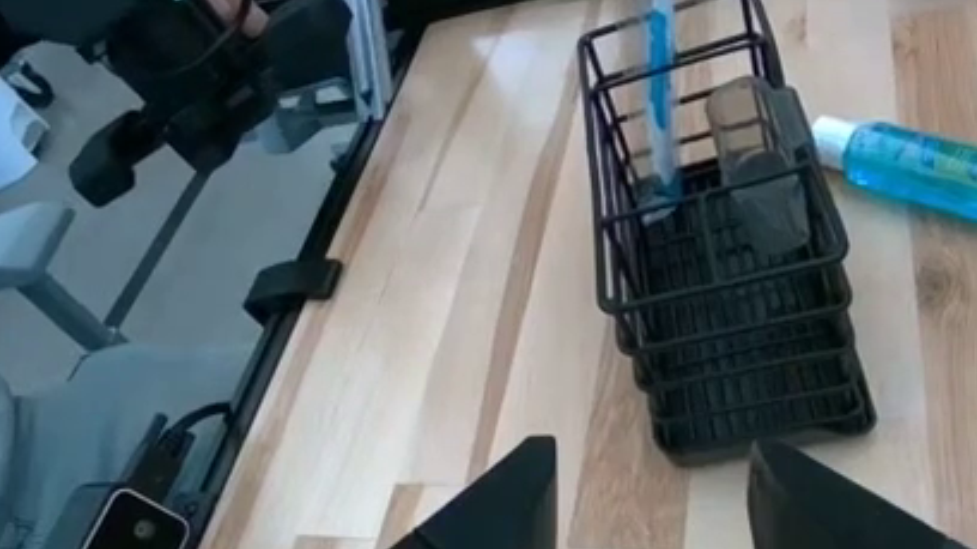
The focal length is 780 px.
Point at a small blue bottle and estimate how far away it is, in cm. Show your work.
Location: (949, 176)
Edge pixels: (907, 200), (923, 135)
Span in the image = √((923 − 907)² + (200 − 135)²) = 67 px
Actual span ≈ 2.9 cm
Depth = focal length × actual span / span in the image = 780 × 2.9 / 67 = 33.8 cm
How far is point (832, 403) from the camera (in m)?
0.282
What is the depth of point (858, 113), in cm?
38.7
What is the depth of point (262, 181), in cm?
211.9
